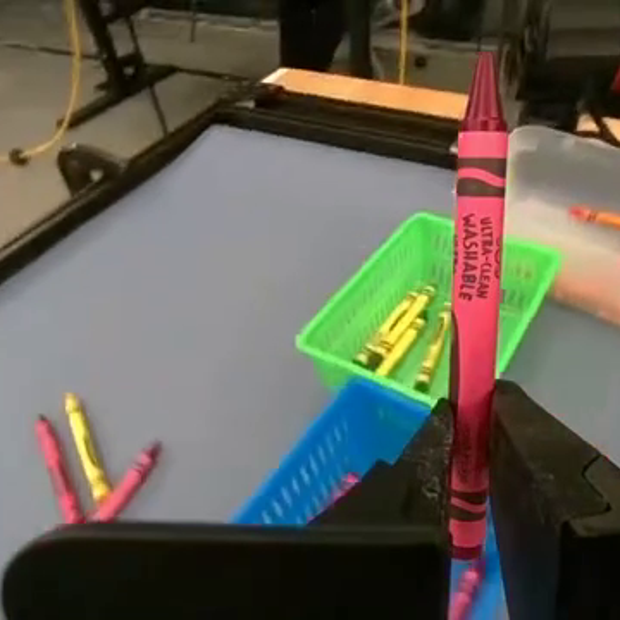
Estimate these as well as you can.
> What's your best estimate of how long the pink crayon at 483,135 is (centimeters)? Leave out the unit.
8.5
